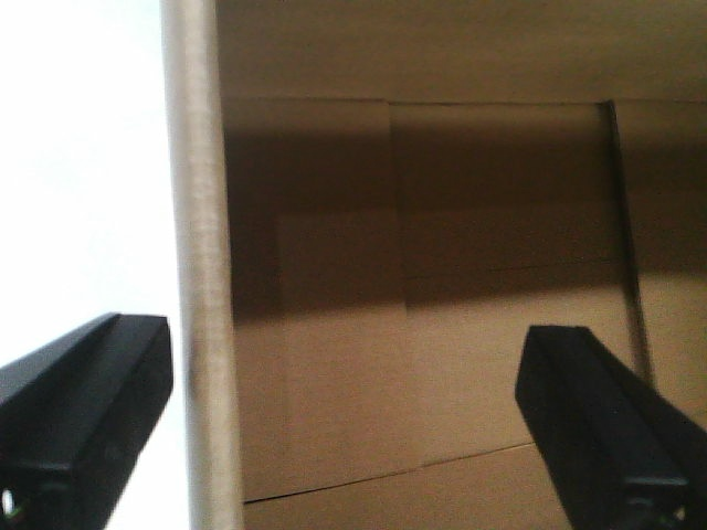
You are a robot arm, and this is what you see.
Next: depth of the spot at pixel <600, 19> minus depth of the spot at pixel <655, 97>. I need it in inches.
-5.1
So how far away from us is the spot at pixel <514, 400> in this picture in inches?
14.8
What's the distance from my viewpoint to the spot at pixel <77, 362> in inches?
3.9
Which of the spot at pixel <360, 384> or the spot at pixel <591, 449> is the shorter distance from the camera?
spot at pixel <591, 449>
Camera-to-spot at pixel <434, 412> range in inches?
14.1
